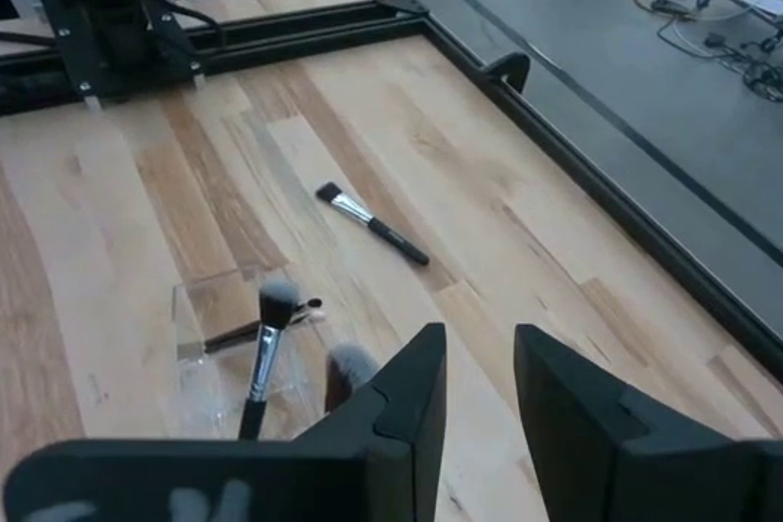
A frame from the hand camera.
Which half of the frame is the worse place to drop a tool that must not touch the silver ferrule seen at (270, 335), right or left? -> left
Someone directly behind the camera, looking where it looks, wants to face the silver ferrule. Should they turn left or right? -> left
